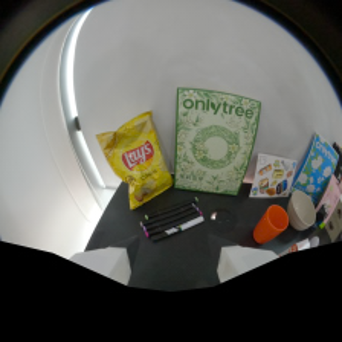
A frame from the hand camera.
1. How far away from the viewer does the green Onlytree box @ x=214, y=144 sit? Answer in centimetres. Digits only.
31.5
2. Is the gap between the camera and point x=122, y=66 smaller than 20 centimeters?
No.
3. depth from camera for point x=144, y=116
Answer in centimetres. Digits only.
31.2
4. hey which is further back, the small picture card @ x=272, y=176 or the black table @ x=176, y=255
small picture card
5. What's the camera's distance to point x=142, y=205? Answer in centimetres. Digits only.
37.1
6. Which is at a greater distance from the camera, point x=220, y=63 or point x=80, y=99?
point x=80, y=99
7. Which is closer to the camera if you compare point x=86, y=194 and point x=260, y=95?
point x=260, y=95
